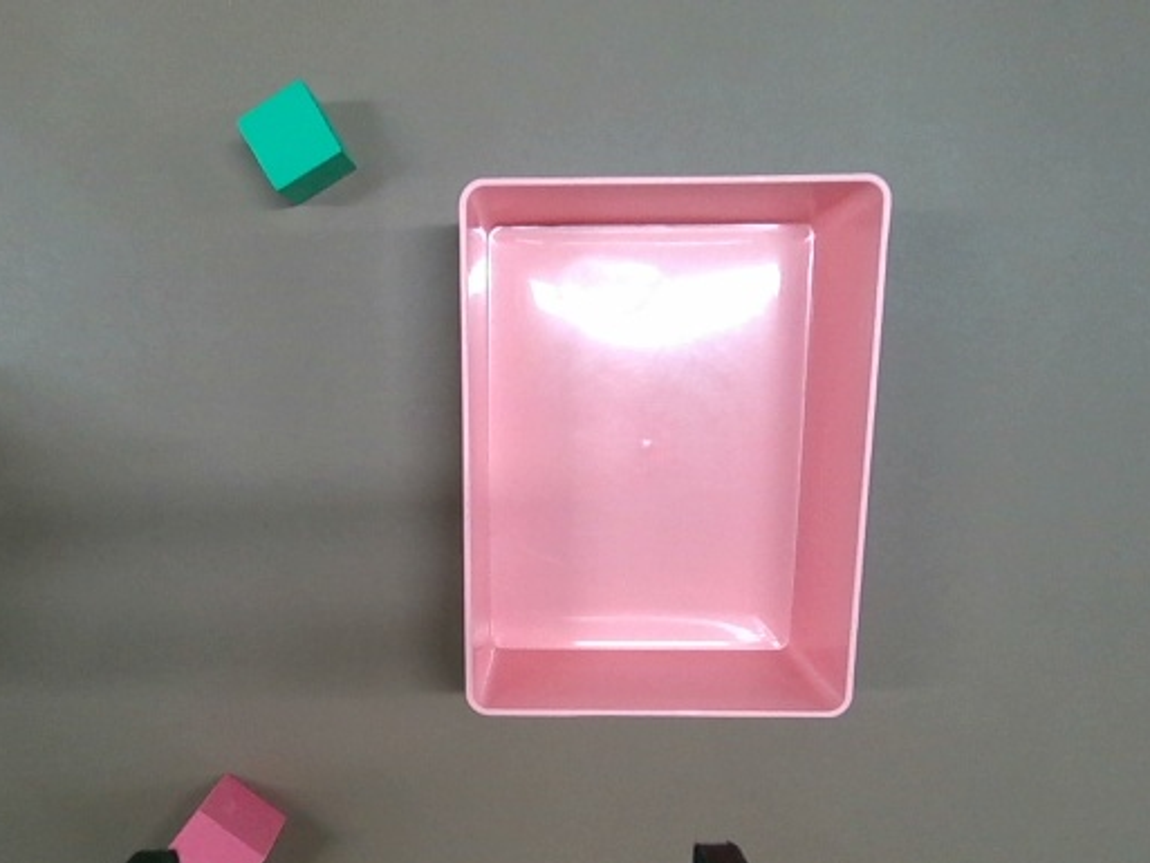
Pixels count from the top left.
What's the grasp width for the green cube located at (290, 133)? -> 50 mm
